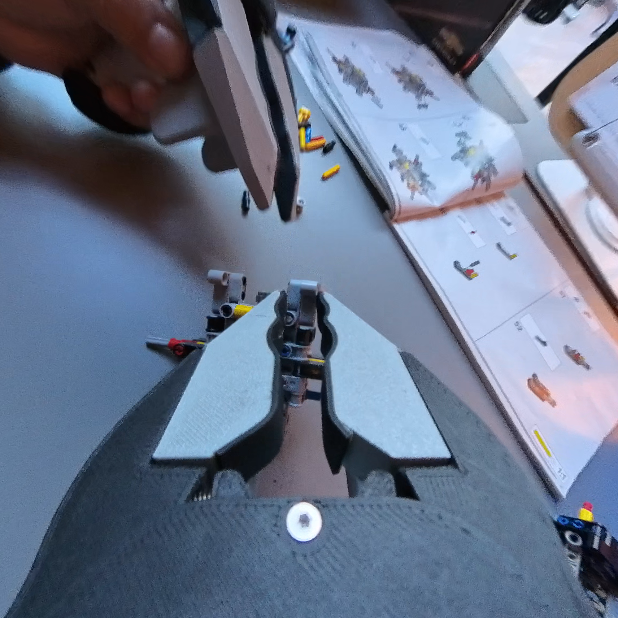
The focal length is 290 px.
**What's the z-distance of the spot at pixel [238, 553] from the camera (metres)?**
0.044 m from the camera.

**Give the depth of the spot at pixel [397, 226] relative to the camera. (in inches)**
Approximately 10.7 in.

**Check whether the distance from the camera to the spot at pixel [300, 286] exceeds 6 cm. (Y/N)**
Y

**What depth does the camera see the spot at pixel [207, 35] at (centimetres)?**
It's roughly 11.4 cm from the lens.

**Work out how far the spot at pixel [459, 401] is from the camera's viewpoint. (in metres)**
That's 0.078 m.

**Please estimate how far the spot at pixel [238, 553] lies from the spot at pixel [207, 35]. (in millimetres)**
About 160 mm, straight-line.

